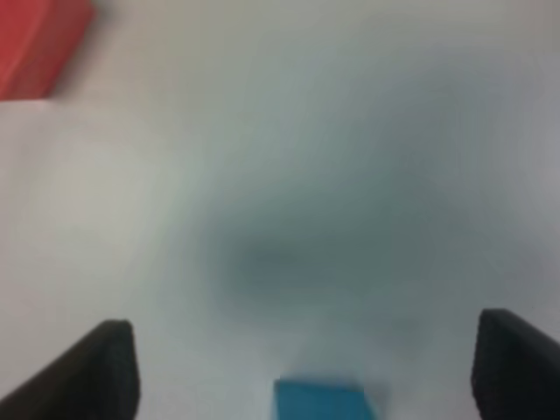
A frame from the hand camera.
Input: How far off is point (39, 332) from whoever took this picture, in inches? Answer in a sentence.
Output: The camera sees point (39, 332) at a depth of 8.4 in.
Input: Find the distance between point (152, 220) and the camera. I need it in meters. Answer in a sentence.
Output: In camera coordinates, point (152, 220) has a depth of 0.212 m.
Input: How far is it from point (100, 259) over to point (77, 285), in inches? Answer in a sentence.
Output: Point (77, 285) lies at a distance from point (100, 259) of about 0.5 in.
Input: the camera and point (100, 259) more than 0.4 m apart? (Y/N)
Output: N.
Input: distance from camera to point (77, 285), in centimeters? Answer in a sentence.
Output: The z-distance from the camera to point (77, 285) is 21.2 cm.
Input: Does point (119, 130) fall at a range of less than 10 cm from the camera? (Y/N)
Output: N.
